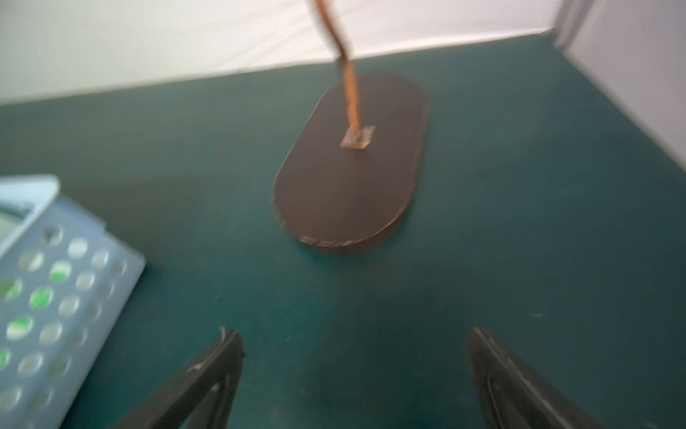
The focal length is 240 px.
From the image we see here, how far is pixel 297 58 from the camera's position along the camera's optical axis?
38.9 centimetres

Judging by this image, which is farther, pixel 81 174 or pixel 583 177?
pixel 81 174

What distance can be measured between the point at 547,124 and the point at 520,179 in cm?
8.4

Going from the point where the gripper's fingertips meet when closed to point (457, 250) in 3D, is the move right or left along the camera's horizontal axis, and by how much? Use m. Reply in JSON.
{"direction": "right", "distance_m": 0.078}

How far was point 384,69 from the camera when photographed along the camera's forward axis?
34.3 cm

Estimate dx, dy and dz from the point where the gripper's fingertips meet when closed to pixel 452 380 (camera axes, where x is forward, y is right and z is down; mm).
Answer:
(44, 56, 40)

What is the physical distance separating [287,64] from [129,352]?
1.276 feet

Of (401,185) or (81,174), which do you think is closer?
(401,185)

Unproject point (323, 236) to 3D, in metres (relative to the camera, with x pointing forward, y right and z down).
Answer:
(0.180, -0.017, 0.018)

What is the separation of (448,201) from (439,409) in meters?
0.135

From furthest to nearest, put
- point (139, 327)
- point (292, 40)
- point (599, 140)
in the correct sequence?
1. point (292, 40)
2. point (599, 140)
3. point (139, 327)

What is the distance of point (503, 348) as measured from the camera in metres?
0.081

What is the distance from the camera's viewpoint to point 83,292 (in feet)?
0.510

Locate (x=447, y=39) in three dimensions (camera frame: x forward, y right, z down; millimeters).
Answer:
(358, 149, -237)

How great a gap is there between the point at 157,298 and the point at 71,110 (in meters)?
0.408

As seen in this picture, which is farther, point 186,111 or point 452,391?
point 186,111

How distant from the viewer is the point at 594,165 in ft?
0.683

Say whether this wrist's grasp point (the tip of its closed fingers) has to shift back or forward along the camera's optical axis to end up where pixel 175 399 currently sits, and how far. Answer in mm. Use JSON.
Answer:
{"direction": "back", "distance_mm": 31}

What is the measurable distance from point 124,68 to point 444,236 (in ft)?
1.904

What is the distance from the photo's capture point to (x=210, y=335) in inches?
6.54

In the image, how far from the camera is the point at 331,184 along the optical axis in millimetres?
205

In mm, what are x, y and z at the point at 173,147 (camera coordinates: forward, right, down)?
(295, -214, -72)

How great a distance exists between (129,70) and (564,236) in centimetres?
64.7

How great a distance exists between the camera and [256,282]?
18.4 centimetres

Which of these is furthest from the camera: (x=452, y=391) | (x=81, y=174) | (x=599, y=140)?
(x=81, y=174)

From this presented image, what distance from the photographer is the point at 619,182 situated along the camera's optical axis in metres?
0.196

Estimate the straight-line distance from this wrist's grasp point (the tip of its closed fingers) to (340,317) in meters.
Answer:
0.072
